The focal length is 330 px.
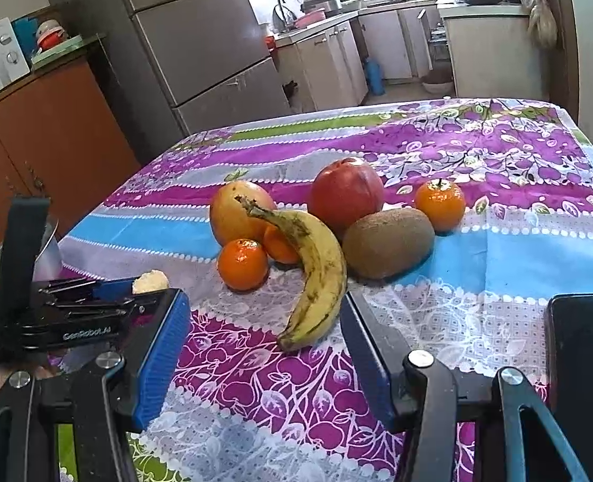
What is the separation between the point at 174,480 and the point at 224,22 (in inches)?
53.40

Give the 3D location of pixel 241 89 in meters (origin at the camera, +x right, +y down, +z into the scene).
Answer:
(-0.213, -0.603, 1.175)

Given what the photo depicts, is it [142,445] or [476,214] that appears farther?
[476,214]

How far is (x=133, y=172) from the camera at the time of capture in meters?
1.12

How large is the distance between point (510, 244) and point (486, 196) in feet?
0.23

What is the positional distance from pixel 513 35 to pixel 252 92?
132.0 cm

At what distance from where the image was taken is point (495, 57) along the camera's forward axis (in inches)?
47.38

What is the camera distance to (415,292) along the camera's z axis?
0.754 feet

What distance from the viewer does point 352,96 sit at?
2414 mm

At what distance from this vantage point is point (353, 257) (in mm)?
242

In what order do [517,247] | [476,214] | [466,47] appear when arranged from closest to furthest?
1. [517,247]
2. [476,214]
3. [466,47]

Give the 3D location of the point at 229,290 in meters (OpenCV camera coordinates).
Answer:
(-0.060, 0.046, 0.289)

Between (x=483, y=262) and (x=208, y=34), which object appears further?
(x=208, y=34)

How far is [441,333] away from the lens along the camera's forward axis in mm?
195

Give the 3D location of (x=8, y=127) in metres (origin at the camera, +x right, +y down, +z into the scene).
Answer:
(-0.904, -0.340, 0.672)

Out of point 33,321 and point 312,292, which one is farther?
point 312,292

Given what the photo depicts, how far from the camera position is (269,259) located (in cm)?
30.7

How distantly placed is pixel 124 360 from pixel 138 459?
0.556ft

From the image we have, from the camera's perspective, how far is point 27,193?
77.6 centimetres

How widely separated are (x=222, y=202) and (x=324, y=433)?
0.692 feet

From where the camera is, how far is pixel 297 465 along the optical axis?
15.6cm

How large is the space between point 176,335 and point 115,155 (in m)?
1.18

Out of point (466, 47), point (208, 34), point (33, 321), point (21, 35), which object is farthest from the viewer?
point (466, 47)
